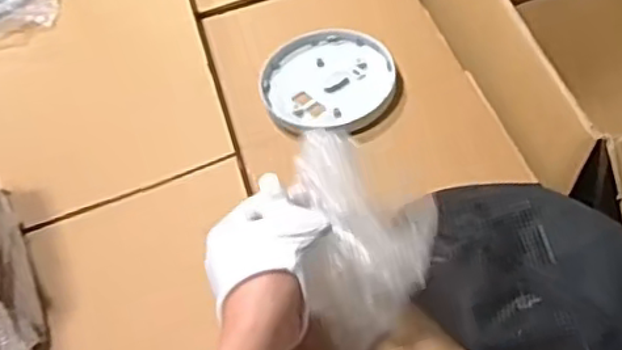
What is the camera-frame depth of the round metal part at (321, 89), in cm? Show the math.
Opposite edges: (259, 82), (399, 82)
True size across the line of sight ≈ 14.6 cm
Apparent size = 399 - 259 = 140 px
Focal length ≈ 730 px
Distance = focal length * true size / apparent size = 730 * 14.6 / 140 = 76.1 cm
